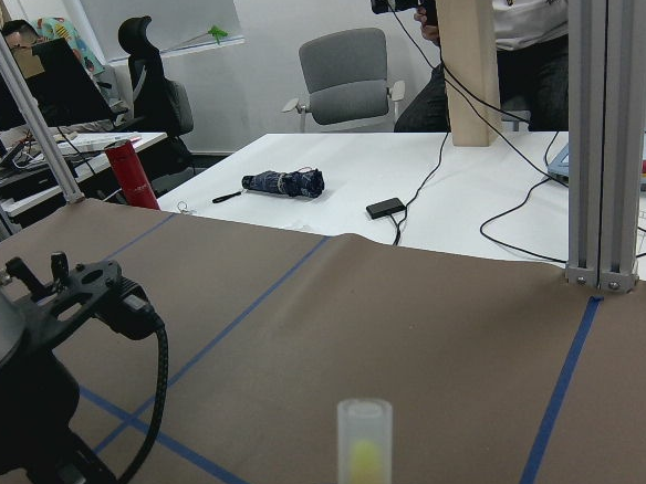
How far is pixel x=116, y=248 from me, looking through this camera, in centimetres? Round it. That's 99 cm.
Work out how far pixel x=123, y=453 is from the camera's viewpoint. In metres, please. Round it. Roughly 0.54 m.
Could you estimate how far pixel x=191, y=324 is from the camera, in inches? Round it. Its depth is about 28 in.
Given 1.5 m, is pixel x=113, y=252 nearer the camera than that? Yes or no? yes
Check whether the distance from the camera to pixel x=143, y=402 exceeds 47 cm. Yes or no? yes
